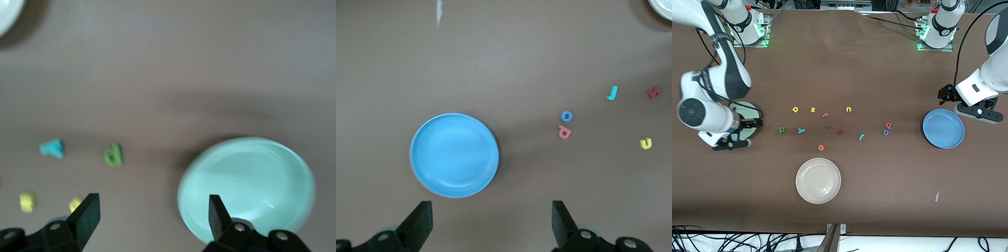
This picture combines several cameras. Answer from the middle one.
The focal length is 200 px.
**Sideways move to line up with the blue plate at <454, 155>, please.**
left: 0.11 meters

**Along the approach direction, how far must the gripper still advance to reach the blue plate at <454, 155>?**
0.31 meters

